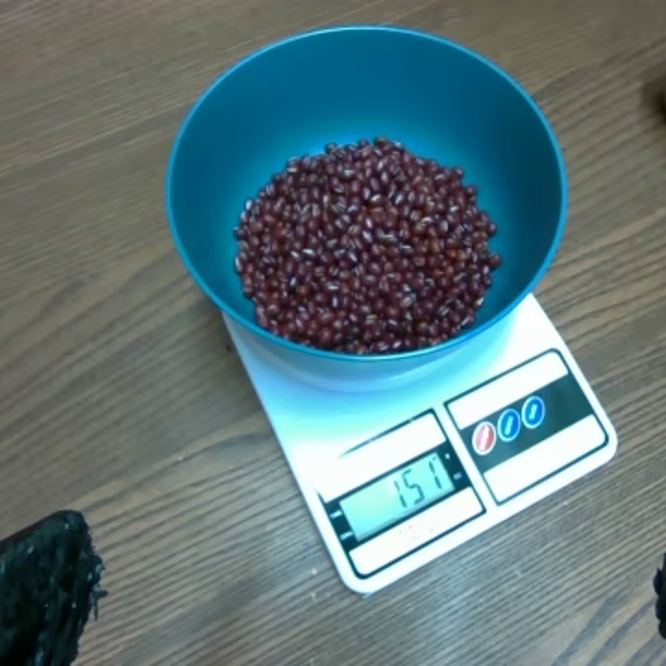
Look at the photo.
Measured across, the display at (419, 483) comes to 0.8 inches.
